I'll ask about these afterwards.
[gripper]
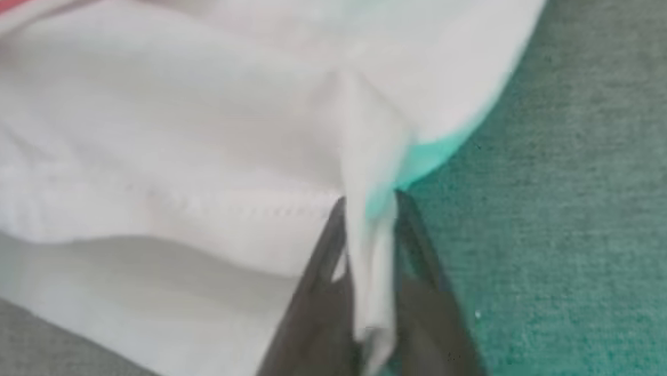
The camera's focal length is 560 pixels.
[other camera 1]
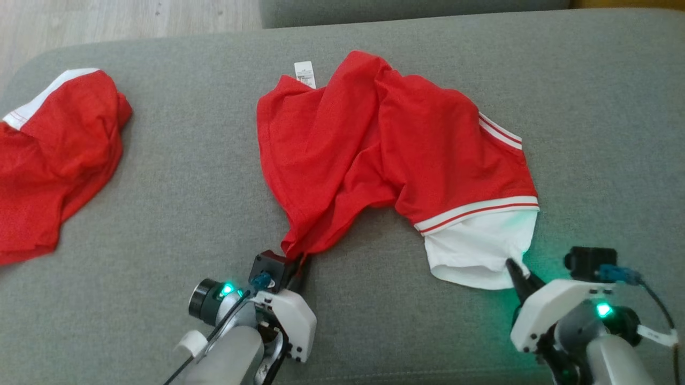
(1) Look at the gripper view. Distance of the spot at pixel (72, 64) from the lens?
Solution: 123 mm.
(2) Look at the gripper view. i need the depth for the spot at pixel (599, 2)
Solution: 103 mm.
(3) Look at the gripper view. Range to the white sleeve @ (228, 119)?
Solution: 114 mm.
